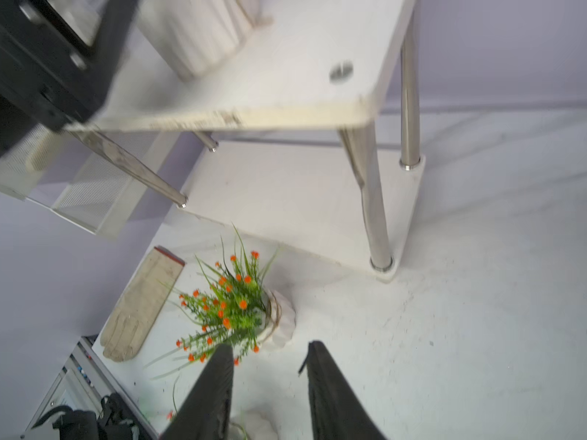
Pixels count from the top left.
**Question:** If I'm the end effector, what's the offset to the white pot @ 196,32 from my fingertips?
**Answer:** left 55 mm, up 119 mm, forward 159 mm

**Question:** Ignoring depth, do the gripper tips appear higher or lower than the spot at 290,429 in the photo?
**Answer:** higher

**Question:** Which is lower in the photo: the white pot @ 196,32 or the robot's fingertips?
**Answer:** the robot's fingertips

